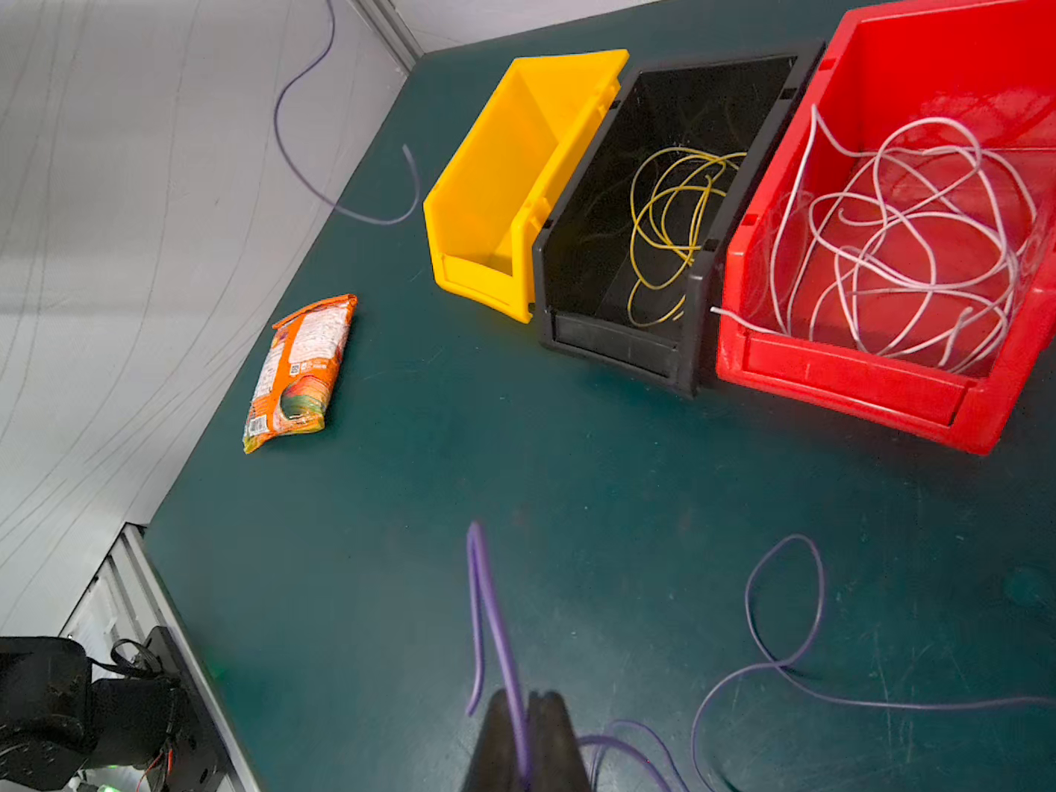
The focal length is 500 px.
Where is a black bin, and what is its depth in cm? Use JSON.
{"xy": [716, 107], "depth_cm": 34.2}
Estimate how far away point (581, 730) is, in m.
0.275
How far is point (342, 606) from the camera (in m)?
0.403
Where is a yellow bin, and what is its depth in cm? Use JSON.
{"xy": [502, 181], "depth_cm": 43.4}
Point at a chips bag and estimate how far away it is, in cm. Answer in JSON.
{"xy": [288, 402], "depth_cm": 51.9}
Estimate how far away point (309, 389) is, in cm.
51.4
